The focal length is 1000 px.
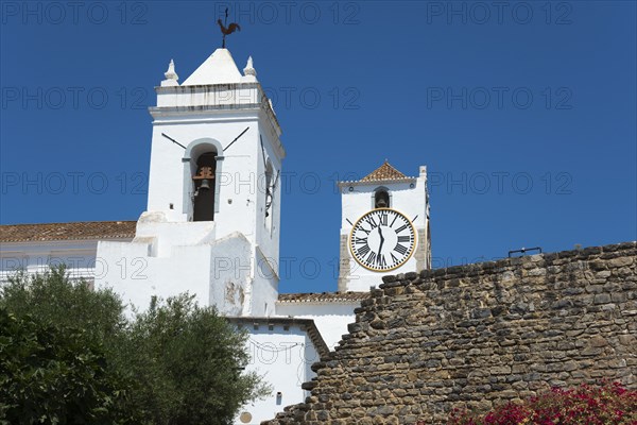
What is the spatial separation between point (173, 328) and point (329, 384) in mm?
7290

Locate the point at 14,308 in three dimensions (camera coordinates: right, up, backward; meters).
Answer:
(-6.62, -2.09, -21.66)

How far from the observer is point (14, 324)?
1627cm

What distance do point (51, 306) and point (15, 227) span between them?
13.6 m

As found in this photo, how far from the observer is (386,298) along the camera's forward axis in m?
16.3

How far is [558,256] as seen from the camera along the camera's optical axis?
14.9 metres

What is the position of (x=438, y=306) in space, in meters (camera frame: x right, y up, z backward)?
(1.91, -1.49, -15.80)

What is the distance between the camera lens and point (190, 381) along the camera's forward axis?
68.4 ft

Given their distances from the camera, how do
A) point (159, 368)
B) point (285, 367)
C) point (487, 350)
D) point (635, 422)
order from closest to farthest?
1. point (635, 422)
2. point (487, 350)
3. point (159, 368)
4. point (285, 367)

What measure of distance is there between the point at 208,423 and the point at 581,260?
31.5 feet

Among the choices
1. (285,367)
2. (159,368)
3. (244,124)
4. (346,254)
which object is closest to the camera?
(159,368)

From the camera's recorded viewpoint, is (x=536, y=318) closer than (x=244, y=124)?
Yes

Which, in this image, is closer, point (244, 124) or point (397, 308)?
point (397, 308)

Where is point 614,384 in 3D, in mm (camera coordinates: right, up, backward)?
(4119, -2389, -13867)

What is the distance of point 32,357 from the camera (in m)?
15.9

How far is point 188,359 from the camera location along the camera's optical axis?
21188 mm

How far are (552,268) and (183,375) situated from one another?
9.13 metres

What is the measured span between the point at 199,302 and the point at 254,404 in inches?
173

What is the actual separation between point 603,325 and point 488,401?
2030 mm

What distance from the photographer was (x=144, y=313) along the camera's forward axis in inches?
995

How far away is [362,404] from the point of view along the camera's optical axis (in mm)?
15836

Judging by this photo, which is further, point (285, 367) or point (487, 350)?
point (285, 367)

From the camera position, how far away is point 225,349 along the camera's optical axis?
2203cm
